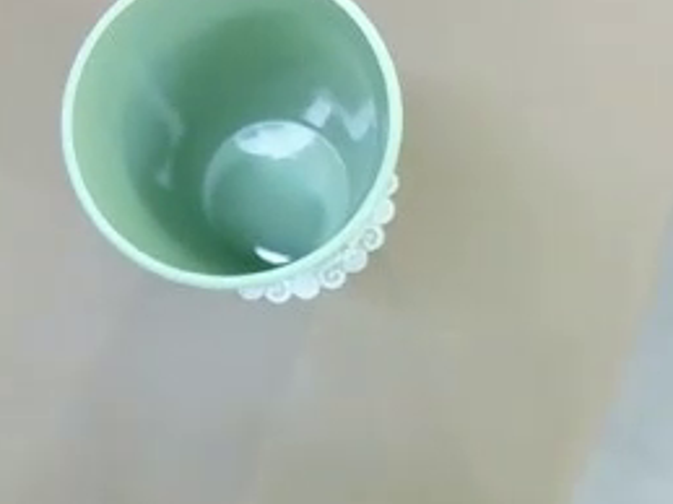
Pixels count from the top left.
(1) The spot at pixel (x=250, y=79) to the spot at pixel (x=583, y=414), how far, in mm? Roughly is fine.
Solution: Around 193 millimeters, point to point.
(2) distance from camera to the green cup at (x=237, y=126), in mm? Roughly is fine.
Solution: Roughly 384 millimeters from the viewpoint.
(3) Camera-wise, the spot at pixel (x=58, y=497) or the spot at pixel (x=250, y=79), which is closer?
Solution: The nearer one is the spot at pixel (x=250, y=79).
(4) Tell me the distance between the green cup at (x=237, y=126) and the spot at pixel (x=58, y=497). Report lengths in mm. Roughly is fine.
Solution: About 178 millimeters.
(5) does the spot at pixel (x=162, y=94) sit closer to the lens than the spot at pixel (x=502, y=224) does
(yes/no)
Solution: yes
(6) I'd like the distance from the camera to the spot at pixel (x=552, y=474). Report lengths in mm. Roughly is fine.
Solution: Roughly 386 millimeters.
(7) Tell me how far it is between the spot at pixel (x=552, y=474) and the spot at pixel (x=502, y=224). Report lengths in mm. Roughly is fine.
Solution: They're about 107 millimeters apart.
